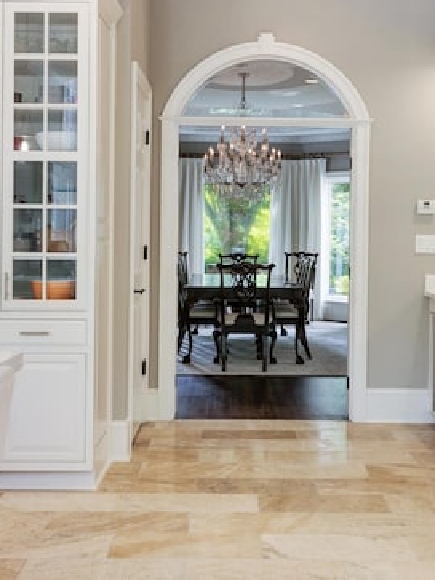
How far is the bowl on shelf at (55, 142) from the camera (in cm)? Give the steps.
Edges: (35, 141), (76, 141)
Physical size ≈ 19.4 cm
Apparent size = 76 - 35 = 41 px
Focal length ≈ 730 px
Distance from the camera = focal length × physical size / apparent size = 730 × 19.4 / 41 = 345.4 cm
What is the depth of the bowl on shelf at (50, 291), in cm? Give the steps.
Edges: (31, 289), (76, 289)
Physical size ≈ 20.9 cm
Apparent size = 76 - 31 = 45 px
Distance from the camera = focal length × physical size / apparent size = 730 × 20.9 / 45 = 339.0 cm
